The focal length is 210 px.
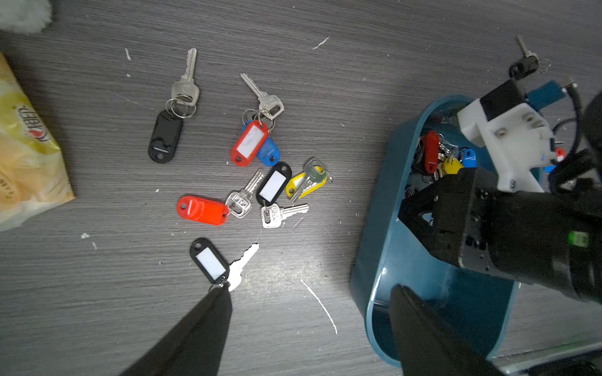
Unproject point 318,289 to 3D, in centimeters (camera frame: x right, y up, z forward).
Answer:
(1.5, -11.6, 24.1)

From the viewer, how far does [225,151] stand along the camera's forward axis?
21.5 cm

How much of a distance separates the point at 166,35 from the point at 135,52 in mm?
32

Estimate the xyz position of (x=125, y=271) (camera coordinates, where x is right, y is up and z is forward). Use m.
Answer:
(-0.171, -0.080, 0.199)

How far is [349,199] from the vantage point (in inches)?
9.67

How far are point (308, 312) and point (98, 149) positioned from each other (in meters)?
0.259

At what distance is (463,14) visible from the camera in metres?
0.273

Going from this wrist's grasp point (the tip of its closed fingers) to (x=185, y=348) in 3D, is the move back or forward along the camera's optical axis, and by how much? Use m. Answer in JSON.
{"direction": "back", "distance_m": 0.032}

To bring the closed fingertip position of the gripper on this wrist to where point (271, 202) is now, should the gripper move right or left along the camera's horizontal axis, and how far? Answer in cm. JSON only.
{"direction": "left", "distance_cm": 3.6}

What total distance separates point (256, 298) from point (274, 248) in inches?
2.08

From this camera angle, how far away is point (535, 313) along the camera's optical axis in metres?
0.315

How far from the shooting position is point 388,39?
251 millimetres

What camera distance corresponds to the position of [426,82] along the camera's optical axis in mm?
264

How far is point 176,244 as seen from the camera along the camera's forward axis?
0.682ft

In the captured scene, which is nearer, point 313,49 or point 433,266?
point 313,49

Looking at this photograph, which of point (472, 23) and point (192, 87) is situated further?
point (472, 23)

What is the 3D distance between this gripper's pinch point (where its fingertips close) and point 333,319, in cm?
18.5

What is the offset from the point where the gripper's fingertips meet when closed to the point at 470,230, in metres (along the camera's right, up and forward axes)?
(0.107, 0.021, 0.041)

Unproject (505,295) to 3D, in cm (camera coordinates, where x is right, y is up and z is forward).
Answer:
(21.2, -11.3, 22.2)

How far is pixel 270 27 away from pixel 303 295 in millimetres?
275

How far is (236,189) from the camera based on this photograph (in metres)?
0.218

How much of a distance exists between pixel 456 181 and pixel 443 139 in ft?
0.446

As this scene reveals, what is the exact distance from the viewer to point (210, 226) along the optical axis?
0.214m

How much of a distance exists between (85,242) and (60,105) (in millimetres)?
116

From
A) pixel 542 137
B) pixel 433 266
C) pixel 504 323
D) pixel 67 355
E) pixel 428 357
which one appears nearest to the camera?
pixel 428 357

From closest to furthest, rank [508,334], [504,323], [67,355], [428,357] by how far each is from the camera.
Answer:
[428,357] < [67,355] < [504,323] < [508,334]

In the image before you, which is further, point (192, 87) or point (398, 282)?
point (398, 282)
